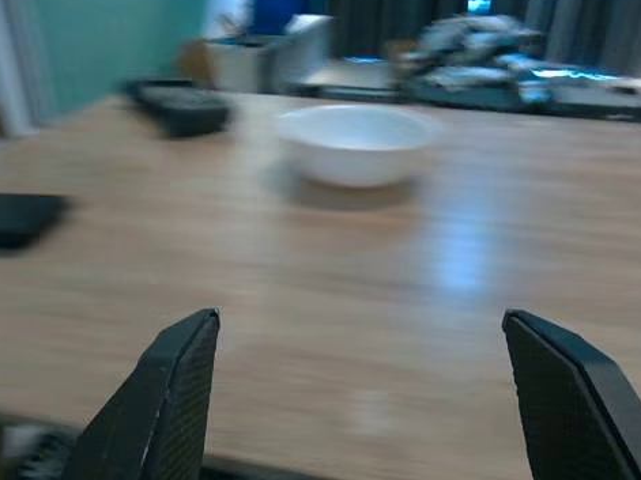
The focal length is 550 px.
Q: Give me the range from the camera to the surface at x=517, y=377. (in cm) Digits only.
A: 10.4
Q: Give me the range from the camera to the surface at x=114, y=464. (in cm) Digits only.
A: 6.6
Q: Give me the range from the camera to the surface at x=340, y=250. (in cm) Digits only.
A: 38.2
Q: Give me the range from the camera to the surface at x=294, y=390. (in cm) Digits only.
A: 25.9
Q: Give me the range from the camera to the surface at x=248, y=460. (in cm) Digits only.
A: 22.2
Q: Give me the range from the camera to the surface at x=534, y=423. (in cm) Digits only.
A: 9.5
